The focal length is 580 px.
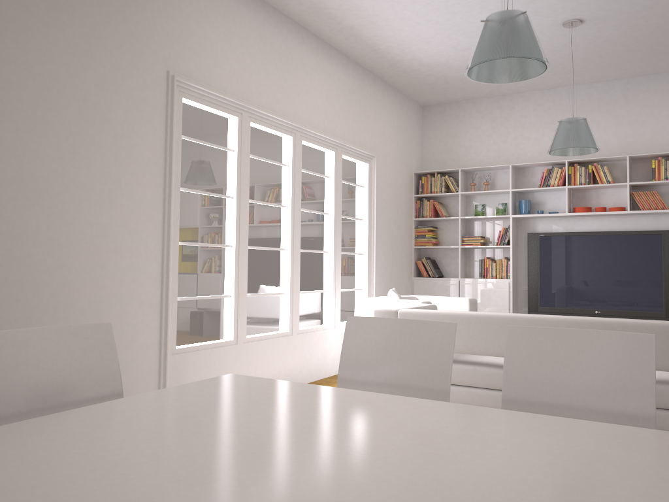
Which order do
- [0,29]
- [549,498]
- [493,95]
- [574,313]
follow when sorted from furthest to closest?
[493,95] > [574,313] > [0,29] > [549,498]

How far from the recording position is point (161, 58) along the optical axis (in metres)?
4.10

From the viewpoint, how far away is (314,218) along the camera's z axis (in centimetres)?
592

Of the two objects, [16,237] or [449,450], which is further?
[16,237]

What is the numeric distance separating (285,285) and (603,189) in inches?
166

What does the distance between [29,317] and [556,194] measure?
20.4 feet

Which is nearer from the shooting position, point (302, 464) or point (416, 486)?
point (416, 486)

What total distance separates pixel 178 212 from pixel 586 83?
18.4ft

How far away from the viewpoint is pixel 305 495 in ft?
3.37

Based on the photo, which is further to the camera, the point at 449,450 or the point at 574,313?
the point at 574,313

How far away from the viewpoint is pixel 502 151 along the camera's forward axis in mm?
7835

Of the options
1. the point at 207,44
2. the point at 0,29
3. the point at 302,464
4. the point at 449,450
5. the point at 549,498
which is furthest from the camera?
the point at 207,44

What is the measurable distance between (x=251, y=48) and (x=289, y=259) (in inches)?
75.5

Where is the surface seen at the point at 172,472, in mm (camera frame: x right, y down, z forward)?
(-316, 458, 1134)

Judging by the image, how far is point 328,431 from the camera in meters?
1.44

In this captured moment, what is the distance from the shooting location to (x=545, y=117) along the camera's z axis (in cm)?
757

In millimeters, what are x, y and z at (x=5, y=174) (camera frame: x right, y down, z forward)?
(-1778, -349, 3131)

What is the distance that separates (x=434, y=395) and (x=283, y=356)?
3.33 m

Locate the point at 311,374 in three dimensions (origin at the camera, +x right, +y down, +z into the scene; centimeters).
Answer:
(-23, 135, 573)

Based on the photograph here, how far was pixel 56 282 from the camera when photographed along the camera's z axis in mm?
3380

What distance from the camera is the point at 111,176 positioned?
3.72 metres

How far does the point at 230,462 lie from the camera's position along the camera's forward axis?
1.20 m

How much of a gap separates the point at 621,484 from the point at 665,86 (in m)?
7.09
